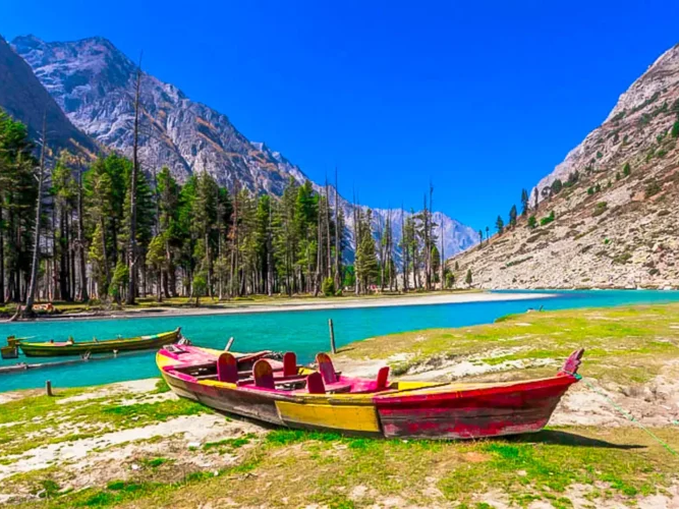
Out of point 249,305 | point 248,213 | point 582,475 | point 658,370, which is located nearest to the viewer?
point 582,475

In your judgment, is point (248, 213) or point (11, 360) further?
point (248, 213)

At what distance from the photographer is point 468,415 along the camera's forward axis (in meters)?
7.29

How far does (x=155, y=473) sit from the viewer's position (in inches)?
285

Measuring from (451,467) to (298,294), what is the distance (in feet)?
213

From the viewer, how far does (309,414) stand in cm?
848

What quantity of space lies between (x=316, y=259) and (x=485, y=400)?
6931cm

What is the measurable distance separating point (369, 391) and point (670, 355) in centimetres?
1188

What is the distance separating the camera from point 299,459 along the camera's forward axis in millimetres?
7487

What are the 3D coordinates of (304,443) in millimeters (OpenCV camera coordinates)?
(-697, 3809, 8318)

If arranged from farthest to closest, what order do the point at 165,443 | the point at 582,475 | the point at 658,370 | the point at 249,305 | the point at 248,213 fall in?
the point at 248,213 → the point at 249,305 → the point at 658,370 → the point at 165,443 → the point at 582,475

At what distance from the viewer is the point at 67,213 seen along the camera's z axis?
176ft

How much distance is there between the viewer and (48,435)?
9.25m

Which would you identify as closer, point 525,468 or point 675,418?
point 525,468

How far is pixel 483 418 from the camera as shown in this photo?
7274mm

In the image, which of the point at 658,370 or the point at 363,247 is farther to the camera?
the point at 363,247

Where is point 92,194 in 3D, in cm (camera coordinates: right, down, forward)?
(-3221, -775, 5397)

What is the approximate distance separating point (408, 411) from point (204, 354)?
909cm

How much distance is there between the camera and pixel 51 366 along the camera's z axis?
19.6m

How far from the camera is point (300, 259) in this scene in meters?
76.1

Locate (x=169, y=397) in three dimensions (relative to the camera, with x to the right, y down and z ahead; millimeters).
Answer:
(-5070, 4269, 12342)

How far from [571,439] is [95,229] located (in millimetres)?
60661

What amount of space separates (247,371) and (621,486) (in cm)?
942
